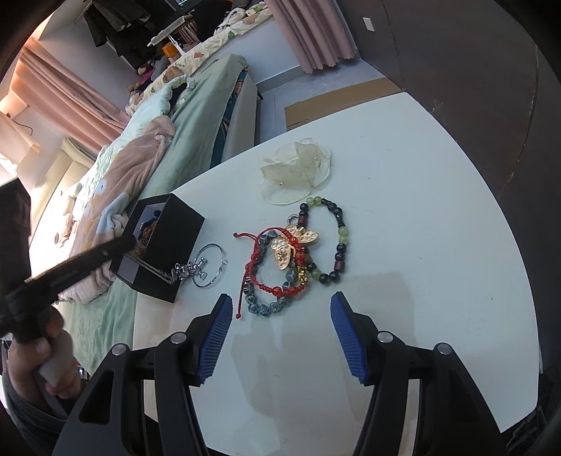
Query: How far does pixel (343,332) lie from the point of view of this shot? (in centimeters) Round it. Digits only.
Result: 9
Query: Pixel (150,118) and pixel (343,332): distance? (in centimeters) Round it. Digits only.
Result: 93
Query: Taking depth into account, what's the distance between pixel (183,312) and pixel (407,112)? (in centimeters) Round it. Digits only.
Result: 34
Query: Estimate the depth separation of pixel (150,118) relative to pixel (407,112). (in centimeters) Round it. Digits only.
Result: 45
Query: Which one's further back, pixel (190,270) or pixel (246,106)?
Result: pixel (246,106)
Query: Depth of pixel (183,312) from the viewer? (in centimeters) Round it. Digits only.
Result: 21
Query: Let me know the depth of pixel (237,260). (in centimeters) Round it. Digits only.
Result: 21
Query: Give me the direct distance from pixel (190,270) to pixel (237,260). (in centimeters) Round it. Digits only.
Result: 7
